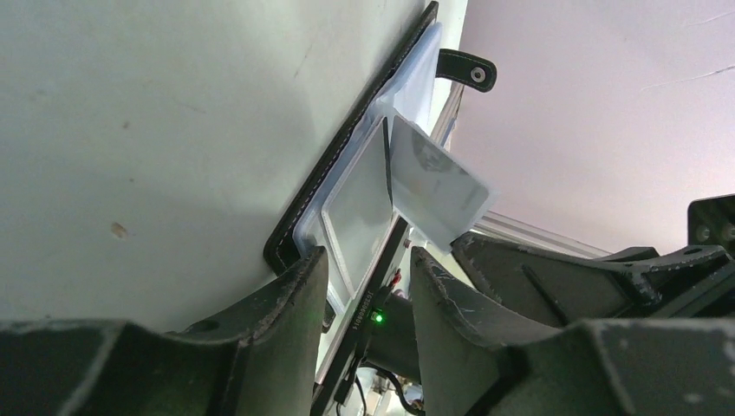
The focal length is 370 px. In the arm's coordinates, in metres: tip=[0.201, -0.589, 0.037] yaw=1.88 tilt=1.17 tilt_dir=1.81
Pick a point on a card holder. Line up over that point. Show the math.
Card holder: pixel (334, 173)
Where the gripper would land: (330, 241)
Gap right in the picture: about 0.016 m
Gap up in the picture: about 0.023 m
Picture right, in the arm's axes = (cos(yaw), sin(yaw)) = (cos(1.88), sin(1.88)) = (-0.304, 0.953)
Picture up, in the arm's axes = (-sin(yaw), cos(yaw)) = (-0.953, -0.304)
Move = gap right * picture right + gap up * picture up = 0.016 * (-0.304, 0.953) + 0.023 * (-0.953, -0.304) = (-0.027, 0.008) m
New position = tip + move = (0.201, -0.589) + (-0.027, 0.008) = (0.174, -0.581) m
Distance to move = sqrt((-0.027)^2 + 0.008^2) = 0.028 m
Lined up to begin with (within 0.02 m)? 0.028 >= 0.02, so no
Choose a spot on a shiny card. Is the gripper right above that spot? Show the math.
Shiny card: pixel (357, 208)
Where the gripper would land: (330, 241)
Gap right in the picture: about 0.025 m
Gap up in the picture: about -0.009 m, ignoring height (the point only appears above the landing spot because of the viewpoint)
Picture right, in the arm's axes = (cos(yaw), sin(yaw)) = (cos(1.88), sin(1.88)) = (-0.304, 0.953)
Picture up, in the arm's axes = (-sin(yaw), cos(yaw)) = (-0.953, -0.304)
Move = gap right * picture right + gap up * picture up = 0.025 * (-0.304, 0.953) + (-0.009) * (-0.953, -0.304) = (0.001, 0.027) m
New position = tip + move = (0.201, -0.589) + (0.001, 0.027) = (0.202, -0.562) m
Distance to move = sqrt(0.001^2 + 0.027^2) = 0.027 m
Lined up (within 0.02 m)? 0.027 >= 0.02, so no
